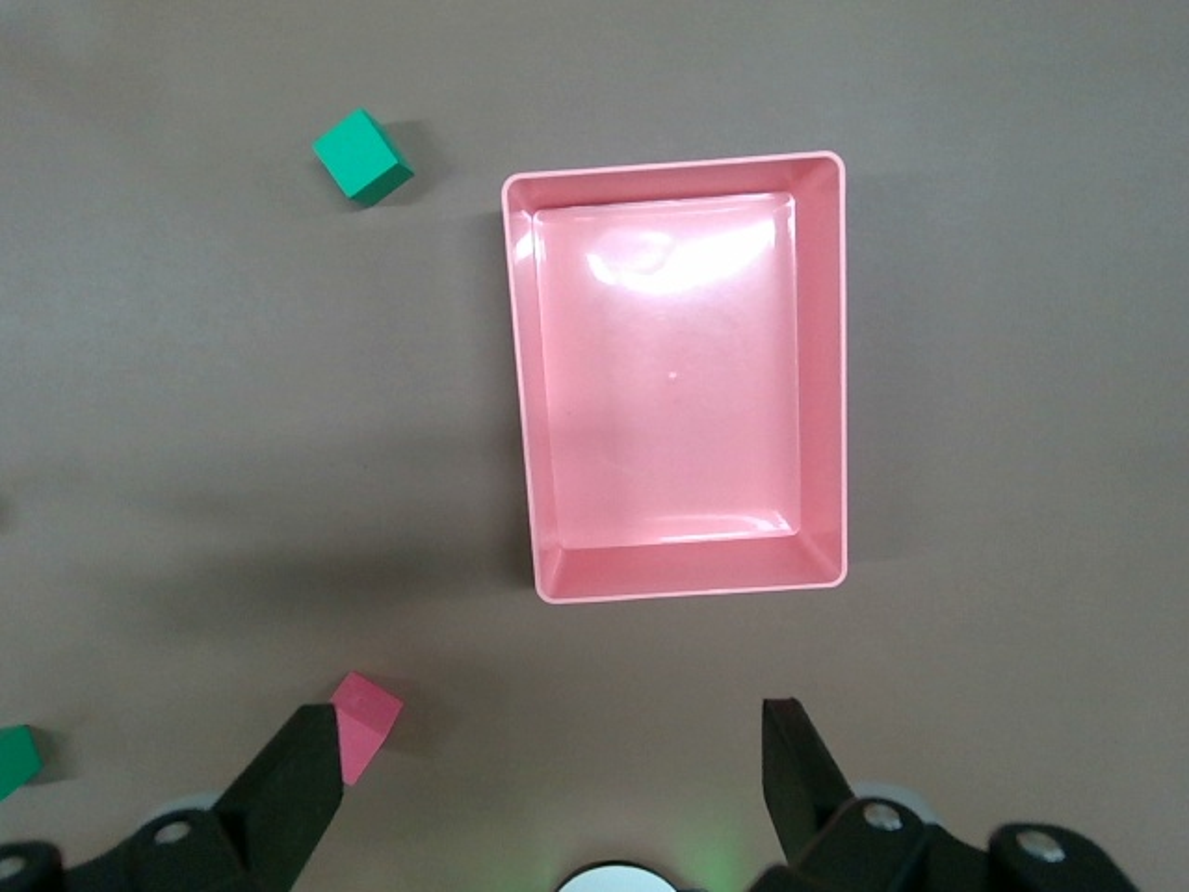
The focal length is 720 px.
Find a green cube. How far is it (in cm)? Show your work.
Location: (365, 162)
Edge pixels: (335, 179), (389, 139)
Size in the image = √((389 − 335)² + (179 − 139)²) = 67 px
Physical size ≈ 5.2 cm
Depth = focal length × physical size ÷ size in the image = 720 × 5.2 ÷ 67 = 55.9 cm
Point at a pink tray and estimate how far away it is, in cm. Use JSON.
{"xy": [679, 288], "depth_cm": 61.1}
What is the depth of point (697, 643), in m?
0.672
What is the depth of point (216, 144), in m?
0.596
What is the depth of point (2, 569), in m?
0.674
